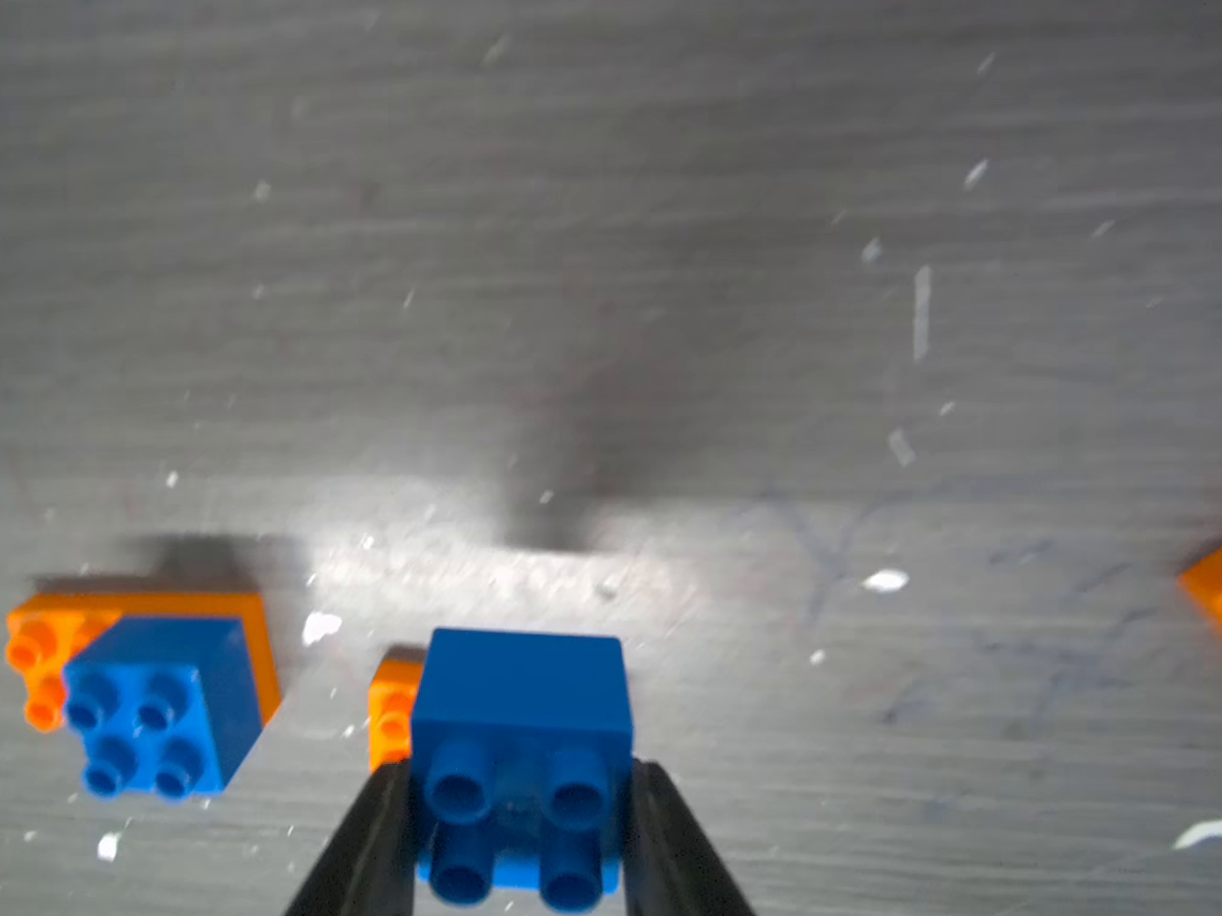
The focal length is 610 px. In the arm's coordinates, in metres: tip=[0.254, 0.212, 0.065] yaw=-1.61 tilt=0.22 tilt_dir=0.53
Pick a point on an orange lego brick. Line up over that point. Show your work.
Orange lego brick: at (56, 625)
Going straight down, the gripper lands at: (543, 790)
Offset right in the image ≈ -0.127 m
Offset up in the image ≈ -0.009 m (measured in the arm's xy plane; from this camera angle, the point appears above the landing spot)
Image right, in the arm's axes = (cos(yaw), sin(yaw)) = (cos(-1.61), sin(-1.61)) = (-0.039, -0.999)
Image up, in the arm's axes = (-sin(yaw), cos(yaw)) = (0.999, -0.039)
Move = offset right × image right + offset up × image up = -0.127 × (-0.039, -0.999) + (-0.009) × (0.999, -0.039) = (-0.004, 0.127) m
Target = tip + move = (0.254, 0.212) + (-0.004, 0.127) = (0.250, 0.339) m
Length of the move = √((-0.004)² + 0.127²) = 0.127 m
Lined up already (within 0.02 m)? 0.127 ≥ 0.02, so no
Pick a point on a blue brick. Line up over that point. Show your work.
Blue brick: at (165, 697)
Going straight down, the gripper lands at: (543, 790)
Offset right in the image ≈ -0.084 m
Offset up in the image ≈ -0.010 m (measured in the arm's xy plane; from this camera angle, the point appears above the landing spot)
Image right, in the arm's axes = (cos(yaw), sin(yaw)) = (cos(-1.61), sin(-1.61)) = (-0.039, -0.999)
Image up, in the arm's axes = (-sin(yaw), cos(yaw)) = (0.999, -0.039)
Move = offset right × image right + offset up × image up = -0.084 × (-0.039, -0.999) + (-0.010) × (0.999, -0.039) = (-0.007, 0.084) m
Target = tip + move = (0.254, 0.212) + (-0.007, 0.084) = (0.247, 0.296) m
Length of the move = √((-0.007)² + 0.084²) = 0.084 m
Lined up already (within 0.02 m)? 0.084 ≥ 0.02, so no
